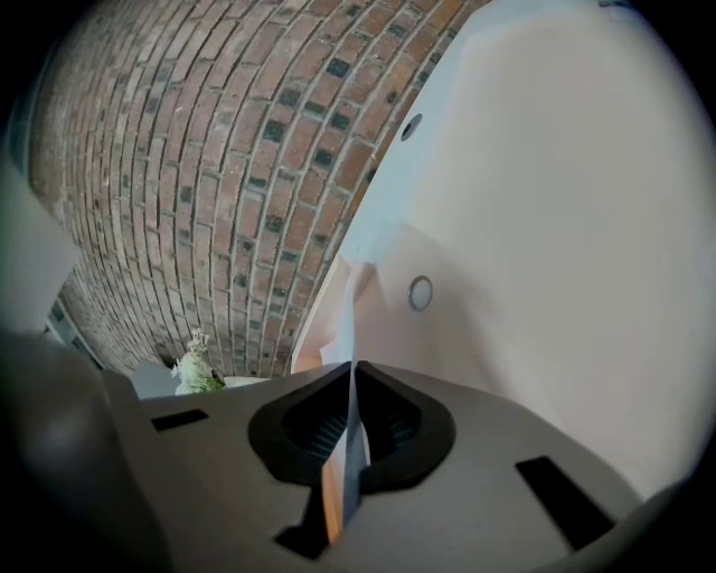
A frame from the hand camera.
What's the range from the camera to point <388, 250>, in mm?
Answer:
202
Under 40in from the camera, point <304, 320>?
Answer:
yes
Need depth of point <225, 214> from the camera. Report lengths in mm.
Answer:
324
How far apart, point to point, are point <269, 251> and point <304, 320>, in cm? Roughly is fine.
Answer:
27
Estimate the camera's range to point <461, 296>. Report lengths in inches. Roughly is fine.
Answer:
4
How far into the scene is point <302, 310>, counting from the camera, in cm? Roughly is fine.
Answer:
53
